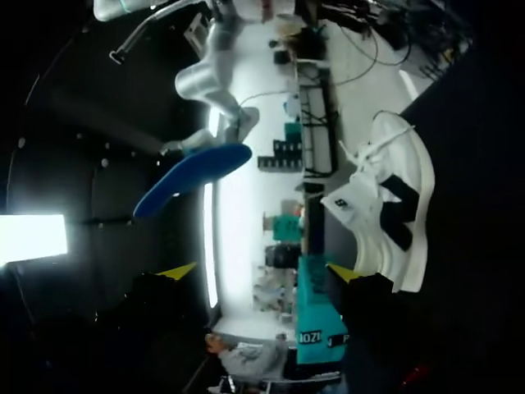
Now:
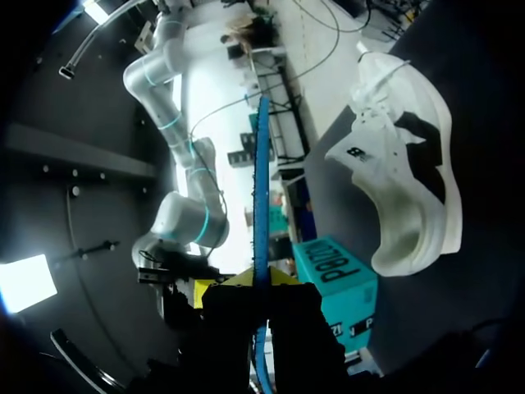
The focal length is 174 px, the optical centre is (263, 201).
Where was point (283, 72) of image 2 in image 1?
[324, 87]
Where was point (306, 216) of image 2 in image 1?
[318, 232]
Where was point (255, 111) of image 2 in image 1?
[291, 120]
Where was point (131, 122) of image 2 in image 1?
[170, 107]
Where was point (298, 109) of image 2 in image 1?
[333, 125]
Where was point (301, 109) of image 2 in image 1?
[336, 126]
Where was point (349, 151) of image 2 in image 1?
[336, 201]
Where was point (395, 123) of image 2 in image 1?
[381, 183]
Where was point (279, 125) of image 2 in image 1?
[312, 138]
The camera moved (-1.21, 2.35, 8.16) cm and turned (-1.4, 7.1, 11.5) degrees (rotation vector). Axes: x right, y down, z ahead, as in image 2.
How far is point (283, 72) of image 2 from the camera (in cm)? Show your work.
In image 1: (324, 87)
Lens distortion: too large to triangulate
Depth ≈ 304.3 cm
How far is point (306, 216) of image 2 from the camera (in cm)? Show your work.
In image 1: (318, 232)
Lens distortion: small
Corrected for the turn = (318, 232) rotated by (1.4, -7.1, -11.5) degrees = (299, 218)
Parallax in x = 299 - 306 = -7 px, too small to triangulate
Depth ≈ 275.8 cm
